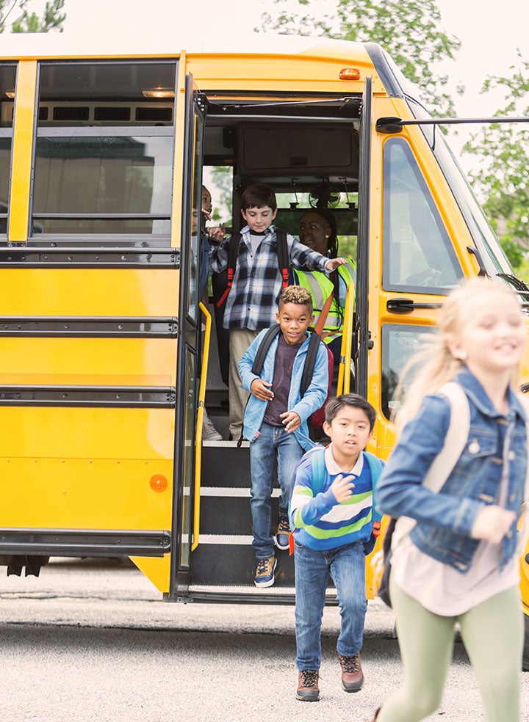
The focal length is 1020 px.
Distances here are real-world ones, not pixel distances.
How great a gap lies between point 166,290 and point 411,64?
12.0m

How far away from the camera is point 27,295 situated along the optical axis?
4.95 metres

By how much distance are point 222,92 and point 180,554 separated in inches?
90.0

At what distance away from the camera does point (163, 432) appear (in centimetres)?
486

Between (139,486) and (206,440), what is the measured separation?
2.70 feet

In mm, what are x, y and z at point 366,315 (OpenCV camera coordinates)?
(481, -213, 4809)

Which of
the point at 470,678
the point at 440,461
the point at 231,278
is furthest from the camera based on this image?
the point at 231,278

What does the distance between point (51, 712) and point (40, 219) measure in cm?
231

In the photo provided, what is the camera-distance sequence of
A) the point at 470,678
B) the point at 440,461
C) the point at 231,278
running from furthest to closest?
the point at 231,278
the point at 470,678
the point at 440,461

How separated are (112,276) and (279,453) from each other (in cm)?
122

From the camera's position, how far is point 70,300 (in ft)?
16.2

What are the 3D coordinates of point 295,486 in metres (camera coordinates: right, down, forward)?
(0.12, 0.49, 3.94)

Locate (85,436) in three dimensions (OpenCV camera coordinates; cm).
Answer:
(-86, 36, 489)

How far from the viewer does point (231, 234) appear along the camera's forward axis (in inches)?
242

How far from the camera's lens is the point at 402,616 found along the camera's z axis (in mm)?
2451

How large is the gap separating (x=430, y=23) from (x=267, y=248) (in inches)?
437

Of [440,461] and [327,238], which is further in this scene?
[327,238]

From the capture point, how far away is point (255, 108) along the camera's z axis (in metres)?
5.19

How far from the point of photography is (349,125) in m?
6.08

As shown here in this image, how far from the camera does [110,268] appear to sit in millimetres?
4938

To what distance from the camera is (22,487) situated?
4.92m

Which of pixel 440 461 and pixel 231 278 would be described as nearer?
pixel 440 461
